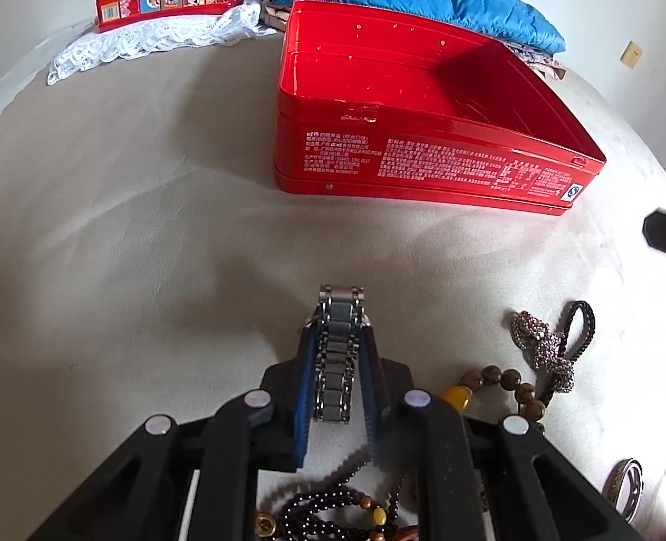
Which object, the spot at pixel x=251, y=217 or the red tin seen at x=435, y=125, has more distance to the camera? Answer in a sentence. Between the spot at pixel x=251, y=217 and the red tin seen at x=435, y=125, the greater distance from the camera belongs to the spot at pixel x=251, y=217.
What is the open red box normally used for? storing or packaging things
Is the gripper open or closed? The gripper is mostly closed, with its jaws pressed around something.
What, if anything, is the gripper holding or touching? a silver metal link band
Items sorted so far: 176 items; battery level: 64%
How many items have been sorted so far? So far, 176 items have been sorted.
